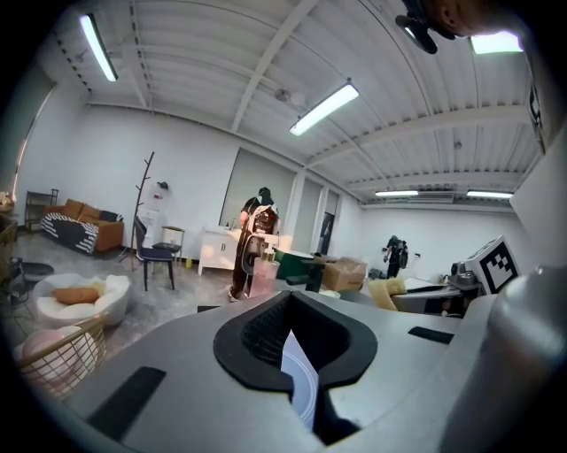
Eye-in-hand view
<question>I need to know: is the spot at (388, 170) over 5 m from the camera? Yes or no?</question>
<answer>no</answer>
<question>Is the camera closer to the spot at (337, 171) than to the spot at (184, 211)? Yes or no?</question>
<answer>no</answer>
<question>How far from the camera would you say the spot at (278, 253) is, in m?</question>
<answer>2.47 m</answer>
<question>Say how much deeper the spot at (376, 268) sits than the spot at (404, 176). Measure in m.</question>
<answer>1.44 m</answer>
